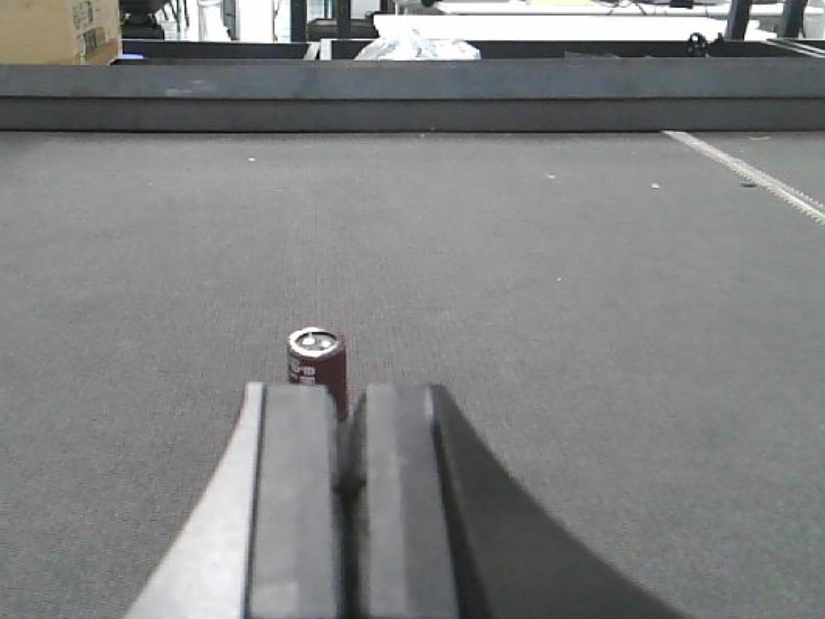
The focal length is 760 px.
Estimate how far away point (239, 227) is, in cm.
63.0
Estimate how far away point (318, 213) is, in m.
0.660
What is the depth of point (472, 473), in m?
0.090
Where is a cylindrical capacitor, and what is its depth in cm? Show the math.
Location: (318, 359)
Edge pixels: (287, 373), (346, 373)
Size in pixels = 346 - 287 = 59 px
True size ~ 3.0 cm
Distance from the camera = focal length * true size / size in pixels = 760 * 3.0 / 59 = 38.6 cm
